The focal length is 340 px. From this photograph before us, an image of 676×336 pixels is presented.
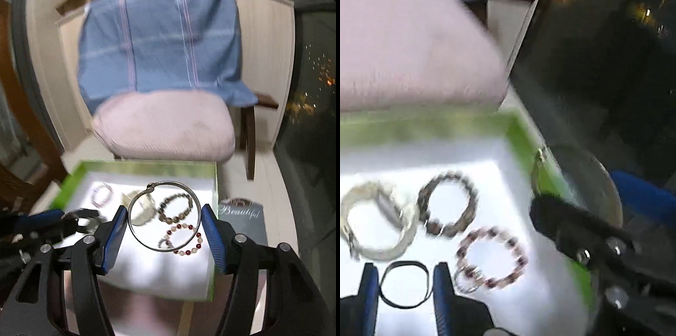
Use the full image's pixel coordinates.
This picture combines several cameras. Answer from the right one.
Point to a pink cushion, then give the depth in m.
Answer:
[343, 37], 0.295 m

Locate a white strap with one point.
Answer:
[375,225]

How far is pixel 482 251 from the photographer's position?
282 millimetres

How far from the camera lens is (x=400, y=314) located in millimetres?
223

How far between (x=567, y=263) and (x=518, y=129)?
12.7cm

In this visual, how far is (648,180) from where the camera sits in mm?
844

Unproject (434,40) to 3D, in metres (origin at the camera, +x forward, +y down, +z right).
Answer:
(0.347, -0.139, -0.073)

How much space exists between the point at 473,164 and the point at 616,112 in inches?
27.82

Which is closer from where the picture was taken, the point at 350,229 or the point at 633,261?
the point at 633,261

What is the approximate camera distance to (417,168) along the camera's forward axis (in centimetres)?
30.0

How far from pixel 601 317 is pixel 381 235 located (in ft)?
0.69

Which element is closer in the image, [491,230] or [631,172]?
[491,230]

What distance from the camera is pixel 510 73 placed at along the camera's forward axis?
1331 millimetres

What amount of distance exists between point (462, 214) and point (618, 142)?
73.5 centimetres

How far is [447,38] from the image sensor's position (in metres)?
0.36

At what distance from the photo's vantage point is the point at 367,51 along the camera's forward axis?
293 millimetres

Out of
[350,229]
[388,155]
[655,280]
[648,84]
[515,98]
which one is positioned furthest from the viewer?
[515,98]

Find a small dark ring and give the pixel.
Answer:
[401,302]

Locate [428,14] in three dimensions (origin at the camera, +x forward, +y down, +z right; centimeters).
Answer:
(39.0, -19.2, -8.8)

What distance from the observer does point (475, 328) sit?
82 mm
